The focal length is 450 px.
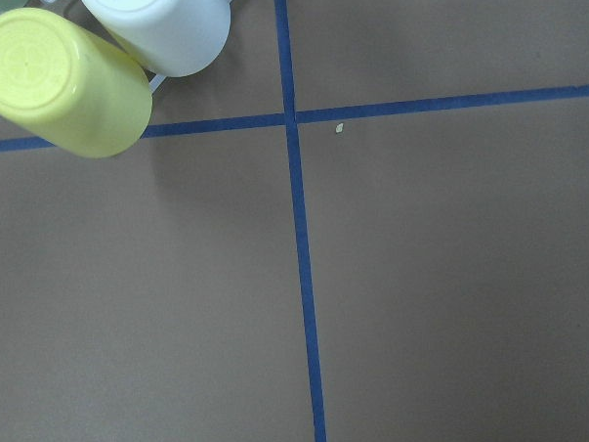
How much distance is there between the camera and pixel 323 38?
1.216 feet

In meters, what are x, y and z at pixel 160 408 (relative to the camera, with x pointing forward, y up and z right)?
(0.384, -0.160, -0.114)

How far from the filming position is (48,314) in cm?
38.1

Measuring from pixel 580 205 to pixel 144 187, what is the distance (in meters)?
0.360

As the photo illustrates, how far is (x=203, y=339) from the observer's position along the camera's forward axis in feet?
1.252

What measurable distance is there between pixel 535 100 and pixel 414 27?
0.115 metres

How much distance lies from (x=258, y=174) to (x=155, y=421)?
0.228 meters

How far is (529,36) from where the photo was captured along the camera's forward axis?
0.370m

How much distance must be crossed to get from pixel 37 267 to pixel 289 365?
228 mm

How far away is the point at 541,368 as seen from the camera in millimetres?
381

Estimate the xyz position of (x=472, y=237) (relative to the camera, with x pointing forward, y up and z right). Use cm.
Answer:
(37.7, -1.3, 14.7)

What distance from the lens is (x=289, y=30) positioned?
370 mm

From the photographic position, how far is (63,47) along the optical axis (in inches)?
8.51

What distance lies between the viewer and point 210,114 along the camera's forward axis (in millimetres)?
374

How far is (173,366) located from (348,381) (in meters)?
0.149

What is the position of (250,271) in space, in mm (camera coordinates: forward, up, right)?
(379, -42, -37)

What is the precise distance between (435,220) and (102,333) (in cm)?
29.5

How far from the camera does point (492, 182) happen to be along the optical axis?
14.76 inches
